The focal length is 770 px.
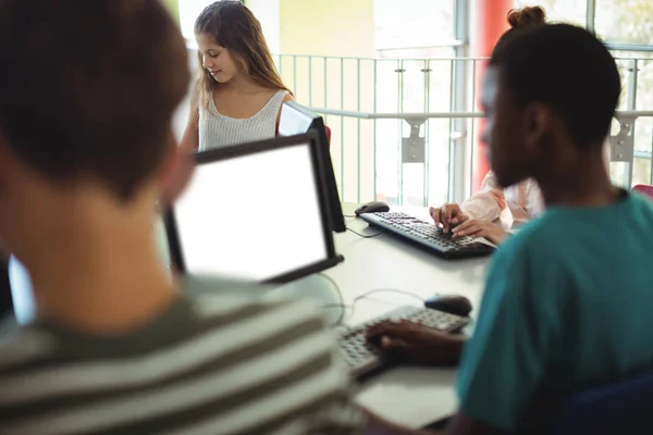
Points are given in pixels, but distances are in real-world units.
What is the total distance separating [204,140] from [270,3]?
295 cm

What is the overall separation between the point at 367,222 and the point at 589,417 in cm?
130

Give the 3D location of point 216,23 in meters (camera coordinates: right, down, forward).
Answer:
(-0.37, -0.65, 2.58)

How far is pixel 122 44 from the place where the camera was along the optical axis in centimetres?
59

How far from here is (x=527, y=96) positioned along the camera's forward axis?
3.52 feet

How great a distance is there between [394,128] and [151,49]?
5746 millimetres

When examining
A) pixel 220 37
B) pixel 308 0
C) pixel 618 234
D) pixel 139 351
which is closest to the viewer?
pixel 139 351

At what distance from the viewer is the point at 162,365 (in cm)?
60

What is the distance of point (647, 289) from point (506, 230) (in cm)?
107

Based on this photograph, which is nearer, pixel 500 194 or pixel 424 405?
pixel 424 405

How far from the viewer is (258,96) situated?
2703 millimetres

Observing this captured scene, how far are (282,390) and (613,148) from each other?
2.71 meters

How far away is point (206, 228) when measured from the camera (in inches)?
53.6

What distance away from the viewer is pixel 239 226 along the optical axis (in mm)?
1418

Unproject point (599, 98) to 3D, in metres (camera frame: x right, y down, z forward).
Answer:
(0.38, -0.16, 1.06)

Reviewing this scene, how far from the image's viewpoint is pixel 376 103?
19.6ft

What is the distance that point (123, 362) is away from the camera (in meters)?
0.59

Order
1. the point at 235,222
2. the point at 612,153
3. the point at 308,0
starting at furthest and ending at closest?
the point at 308,0
the point at 612,153
the point at 235,222

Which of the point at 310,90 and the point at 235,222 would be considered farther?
the point at 310,90

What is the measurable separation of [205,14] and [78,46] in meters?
2.13

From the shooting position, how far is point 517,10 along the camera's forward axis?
2.13 metres

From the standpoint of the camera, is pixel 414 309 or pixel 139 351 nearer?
pixel 139 351

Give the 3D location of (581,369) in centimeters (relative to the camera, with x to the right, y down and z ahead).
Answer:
(33, 19, 98)
